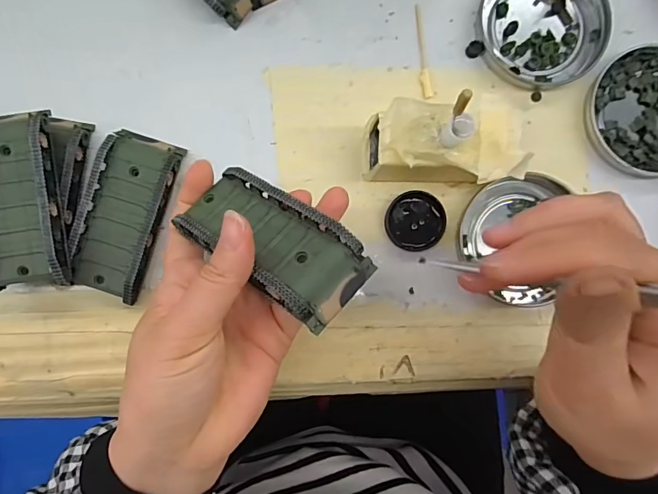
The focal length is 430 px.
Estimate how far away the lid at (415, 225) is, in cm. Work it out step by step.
Opposite edges: (384, 221), (446, 221)
Real span ~ 3.8 cm
Span in pixels = 446 - 384 = 62 px
Depth = focal length * real span / span in pixels = 430 * 3.8 / 62 = 26.4 cm
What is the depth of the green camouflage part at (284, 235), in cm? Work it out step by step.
Opposite edges: (208, 189), (352, 298)
Real span ~ 8.6 cm
Span in pixels = sqrt((352 - 208)**2 + (298 - 189)**2) = 181 px
Depth = focal length * real span / span in pixels = 430 * 8.6 / 181 = 20.4 cm
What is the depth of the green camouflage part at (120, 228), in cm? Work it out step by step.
Opposite edges: (147, 137), (95, 290)
Real span ~ 9.5 cm
Span in pixels = sqrt((147 - 95)**2 + (290 - 137)**2) = 162 px
Depth = focal length * real span / span in pixels = 430 * 9.5 / 162 = 25.2 cm
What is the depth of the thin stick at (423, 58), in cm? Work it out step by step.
Opposite edges: (415, 7), (429, 99)
Real span ~ 5.8 cm
Span in pixels = sqrt((429 - 415)**2 + (99 - 7)**2) = 93 px
Depth = focal length * real span / span in pixels = 430 * 5.8 / 93 = 26.8 cm
